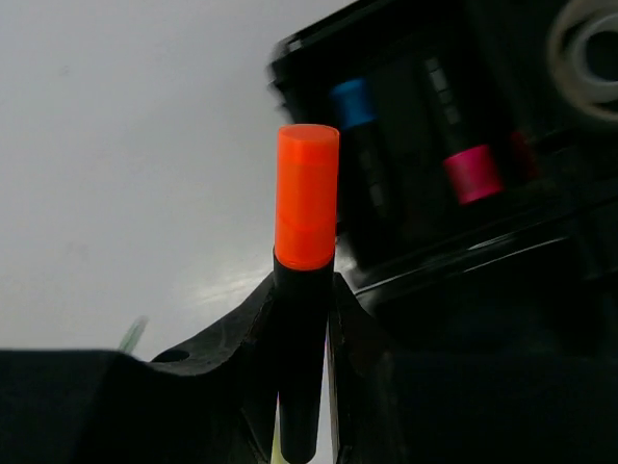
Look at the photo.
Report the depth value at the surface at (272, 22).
32.2cm.
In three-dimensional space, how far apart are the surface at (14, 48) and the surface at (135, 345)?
31.6cm.
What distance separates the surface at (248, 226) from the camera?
32.7cm.
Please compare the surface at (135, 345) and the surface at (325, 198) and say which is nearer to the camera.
The surface at (325, 198).
